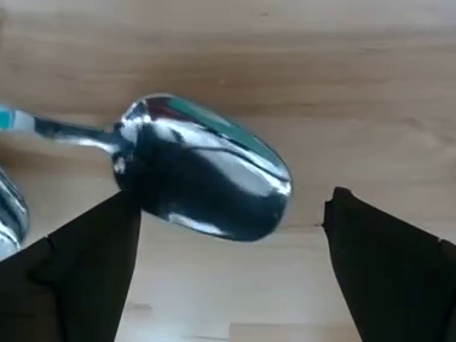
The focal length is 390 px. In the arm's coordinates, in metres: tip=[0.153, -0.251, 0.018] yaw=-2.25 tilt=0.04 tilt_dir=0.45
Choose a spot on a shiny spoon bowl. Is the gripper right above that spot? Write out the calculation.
Shiny spoon bowl: pixel (203, 184)
Going straight down, the gripper lands at: (234, 197)
Gap right in the picture ≈ -0.009 m
Gap up in the picture ≈ 0.003 m
Picture right, in the arm's axes = (cos(yaw), sin(yaw)) = (cos(-2.25), sin(-2.25)) = (-0.628, -0.778)
Picture up, in the arm's axes = (-sin(yaw), cos(yaw)) = (0.778, -0.628)
Move = gap right · picture right + gap up · picture up = -0.009 · (-0.628, -0.778) + 0.003 · (0.778, -0.628) = (0.008, 0.005) m
New position = tip + move = (0.153, -0.251) + (0.008, 0.005) = (0.161, -0.246) m
Length of the move = √(0.008² + 0.005²) = 0.009 m
Lined up (within 0.02 m)? 0.009 < 0.02, so yes
